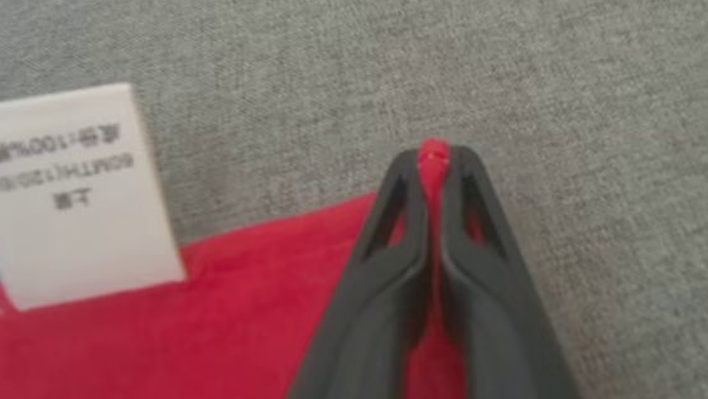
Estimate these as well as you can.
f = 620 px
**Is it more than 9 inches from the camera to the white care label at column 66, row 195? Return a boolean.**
false

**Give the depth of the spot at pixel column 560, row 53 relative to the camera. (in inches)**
4

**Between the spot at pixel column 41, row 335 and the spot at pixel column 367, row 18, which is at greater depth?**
spot at pixel column 367, row 18

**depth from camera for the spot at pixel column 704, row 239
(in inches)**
4

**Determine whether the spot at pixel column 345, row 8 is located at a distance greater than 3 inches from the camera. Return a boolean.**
true

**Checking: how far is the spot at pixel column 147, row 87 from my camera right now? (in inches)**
5

